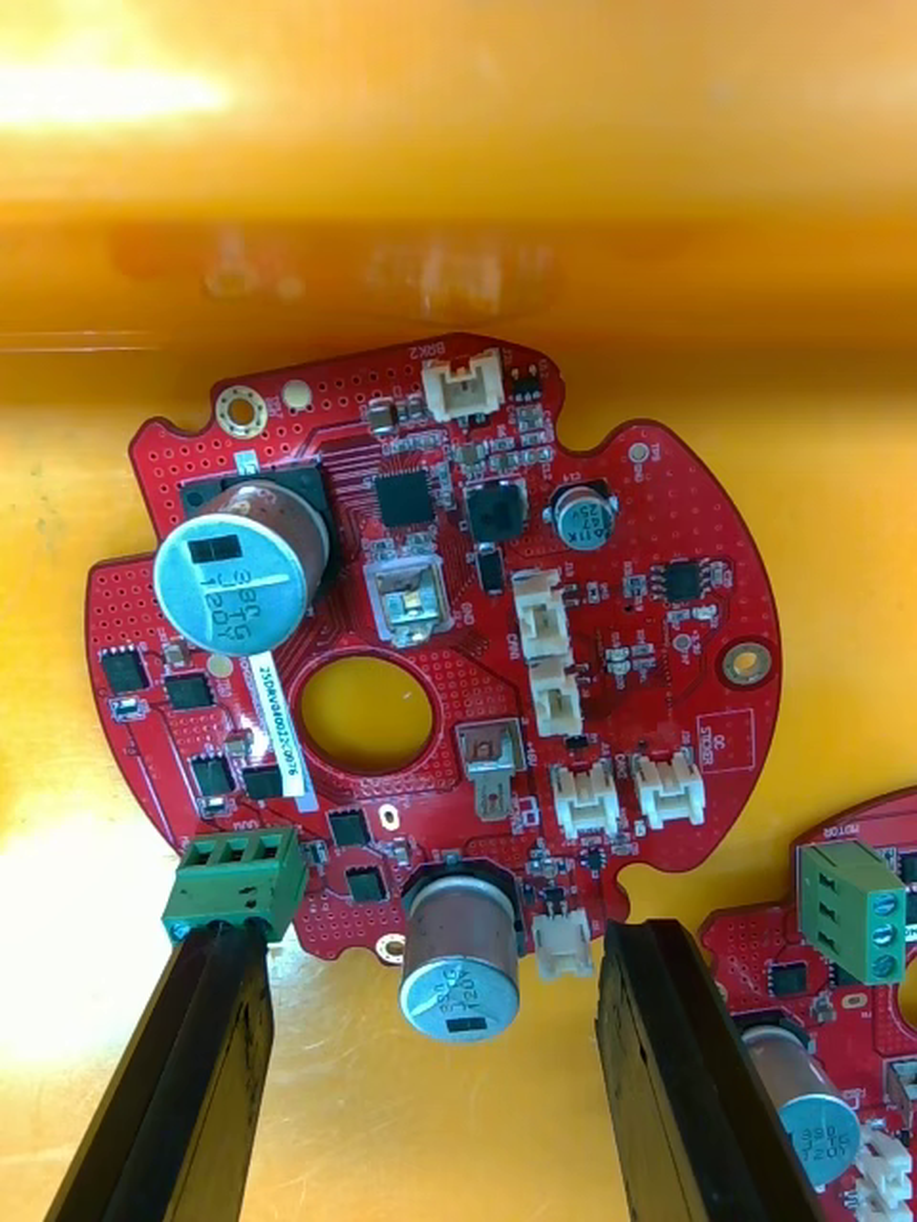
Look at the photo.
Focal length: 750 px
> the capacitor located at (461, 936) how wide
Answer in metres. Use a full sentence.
The span of the capacitor located at (461, 936) from edge to edge is 0.016 m.
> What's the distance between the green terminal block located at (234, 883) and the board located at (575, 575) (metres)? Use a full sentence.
The 3D distance between the green terminal block located at (234, 883) and the board located at (575, 575) comes to 0.063 m.
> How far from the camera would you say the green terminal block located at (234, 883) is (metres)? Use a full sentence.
Looking through the camera, the green terminal block located at (234, 883) is about 0.103 m away.
